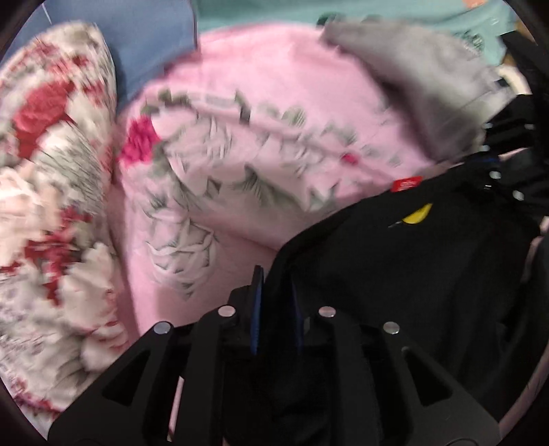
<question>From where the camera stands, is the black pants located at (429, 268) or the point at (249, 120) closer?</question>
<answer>The black pants located at (429, 268), I think.</answer>
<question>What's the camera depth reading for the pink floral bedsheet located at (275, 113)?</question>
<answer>It's 16.1 cm away.</answer>
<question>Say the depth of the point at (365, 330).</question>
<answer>That's 7.0 cm.</answer>
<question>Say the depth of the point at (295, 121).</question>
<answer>It's roughly 15.9 cm from the lens.</answer>
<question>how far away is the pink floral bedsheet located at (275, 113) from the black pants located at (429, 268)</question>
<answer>Just about 17.1 cm.</answer>
